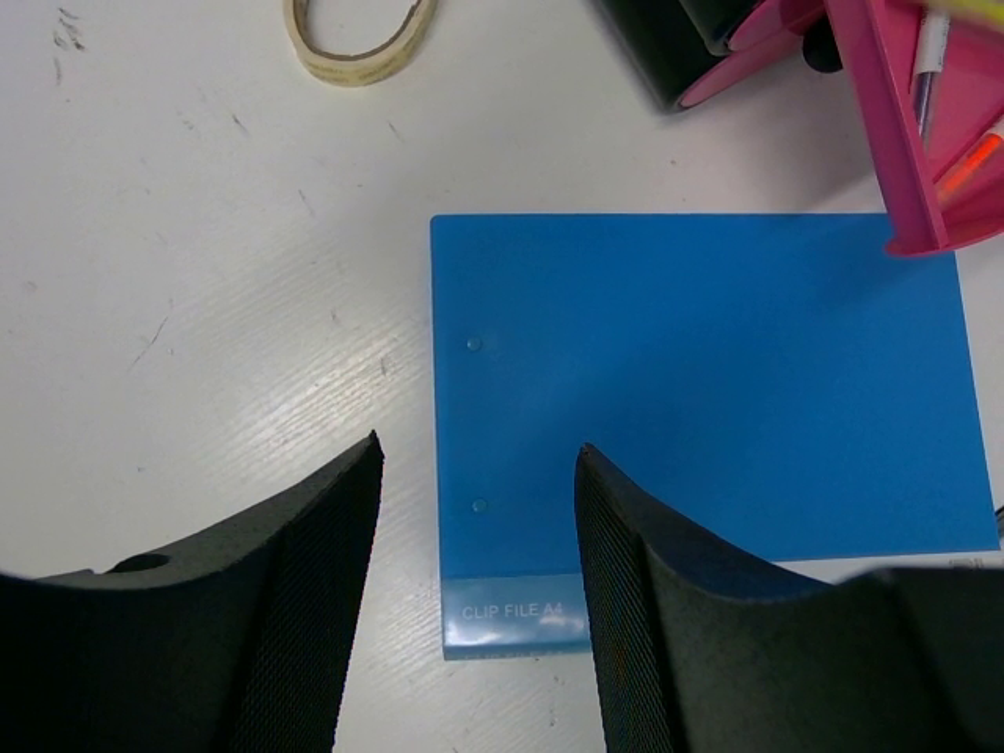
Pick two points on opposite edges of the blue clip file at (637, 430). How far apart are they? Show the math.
Real size ≈ 31.6 cm
Edges: (436, 437), (980, 420)
Size in pixels = √((980 - 436)² + (437 - 420)²) = 544 px
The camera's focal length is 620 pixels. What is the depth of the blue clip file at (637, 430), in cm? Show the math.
Distance from the camera = focal length × real size / size in pixels = 620 × 31.6 / 544 = 36.0 cm
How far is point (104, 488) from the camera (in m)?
0.326
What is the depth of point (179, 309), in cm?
33.3
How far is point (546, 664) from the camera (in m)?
0.340
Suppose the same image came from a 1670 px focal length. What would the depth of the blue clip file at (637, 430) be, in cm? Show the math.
Distance from the camera = focal length × real size / size in pixels = 1670 × 31.6 / 544 = 97.0 cm
